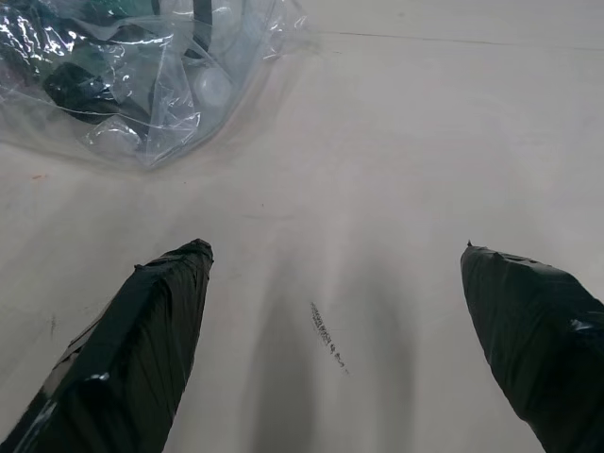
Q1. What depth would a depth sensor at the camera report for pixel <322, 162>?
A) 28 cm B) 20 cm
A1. B

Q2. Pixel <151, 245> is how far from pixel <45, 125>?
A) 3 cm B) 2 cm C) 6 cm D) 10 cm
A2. D

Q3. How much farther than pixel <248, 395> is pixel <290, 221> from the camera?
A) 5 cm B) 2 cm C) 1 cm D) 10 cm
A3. A

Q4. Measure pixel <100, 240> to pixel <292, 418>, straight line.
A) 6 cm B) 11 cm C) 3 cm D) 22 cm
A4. B

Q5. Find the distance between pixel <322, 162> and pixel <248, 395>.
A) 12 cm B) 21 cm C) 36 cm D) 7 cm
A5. A

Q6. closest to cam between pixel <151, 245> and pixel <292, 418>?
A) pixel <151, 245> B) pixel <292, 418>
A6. B

